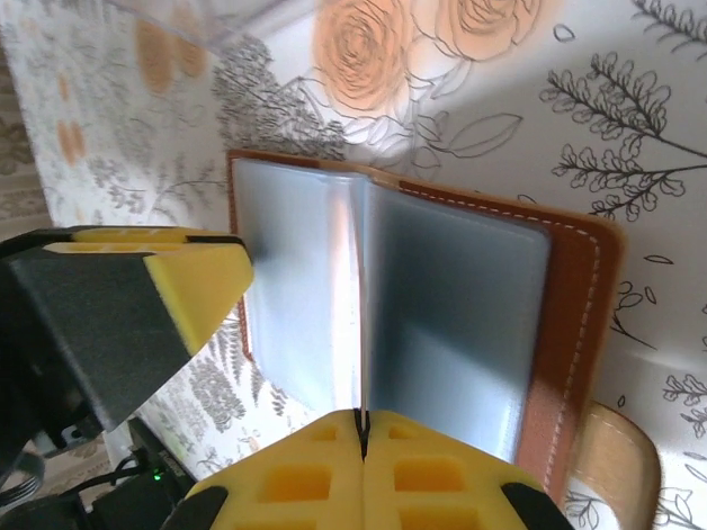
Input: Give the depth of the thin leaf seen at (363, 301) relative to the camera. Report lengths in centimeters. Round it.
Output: roughly 15 cm
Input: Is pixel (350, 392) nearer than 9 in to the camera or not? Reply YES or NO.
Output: YES
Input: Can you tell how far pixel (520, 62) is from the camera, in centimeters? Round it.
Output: roughly 10 cm
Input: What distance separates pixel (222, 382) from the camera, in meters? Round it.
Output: roughly 0.27 m
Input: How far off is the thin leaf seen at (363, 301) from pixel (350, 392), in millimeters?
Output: roughly 38 mm
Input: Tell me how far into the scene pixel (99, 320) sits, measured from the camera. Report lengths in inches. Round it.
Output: roughly 5 in
